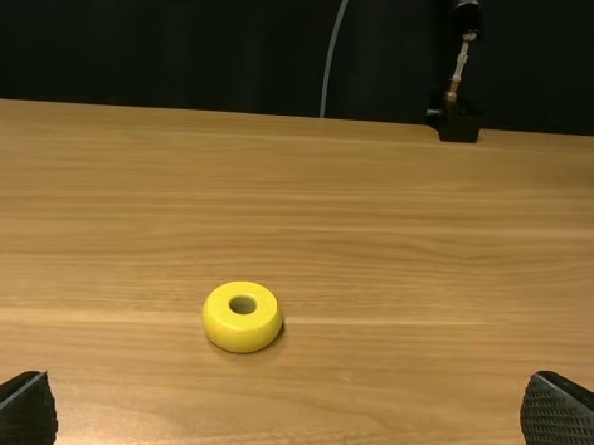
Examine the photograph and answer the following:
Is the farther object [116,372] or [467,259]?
[467,259]

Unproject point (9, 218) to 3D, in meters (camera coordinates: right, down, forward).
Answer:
(-0.223, -0.003, 0.373)

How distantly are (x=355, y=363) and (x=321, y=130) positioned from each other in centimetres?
35.1

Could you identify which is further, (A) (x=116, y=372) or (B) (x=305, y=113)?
(B) (x=305, y=113)

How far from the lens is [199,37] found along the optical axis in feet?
2.04

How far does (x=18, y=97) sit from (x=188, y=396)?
55.8cm

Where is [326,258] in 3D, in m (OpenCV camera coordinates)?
(0.022, 0.027, 0.376)

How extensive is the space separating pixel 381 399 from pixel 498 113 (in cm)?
59.5

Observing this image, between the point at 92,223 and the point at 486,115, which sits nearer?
the point at 92,223

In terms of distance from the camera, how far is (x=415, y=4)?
0.62 metres

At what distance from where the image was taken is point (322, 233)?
404mm

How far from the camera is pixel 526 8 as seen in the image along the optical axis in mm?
671

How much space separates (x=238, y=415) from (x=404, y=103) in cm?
53.4

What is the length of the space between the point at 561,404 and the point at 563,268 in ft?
1.22

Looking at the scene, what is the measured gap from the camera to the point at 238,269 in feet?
1.16

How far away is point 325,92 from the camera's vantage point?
2.193ft

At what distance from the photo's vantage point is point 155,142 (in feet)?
1.68

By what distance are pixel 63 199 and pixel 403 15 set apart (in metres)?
0.47

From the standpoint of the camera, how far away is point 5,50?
61.0 centimetres

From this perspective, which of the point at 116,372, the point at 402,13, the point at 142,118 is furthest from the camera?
the point at 402,13

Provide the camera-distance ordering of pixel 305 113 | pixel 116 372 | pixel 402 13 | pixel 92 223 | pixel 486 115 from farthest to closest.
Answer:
pixel 486 115, pixel 305 113, pixel 402 13, pixel 92 223, pixel 116 372

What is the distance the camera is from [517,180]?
0.53m

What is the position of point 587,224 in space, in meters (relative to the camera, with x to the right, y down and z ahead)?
(0.270, 0.002, 0.463)
